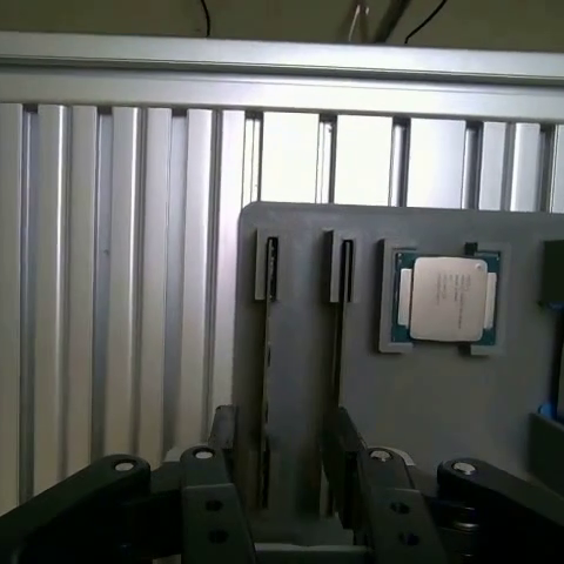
the square silver processor width, estimated: 3.8 cm
the square silver processor range from camera: 23.0 cm
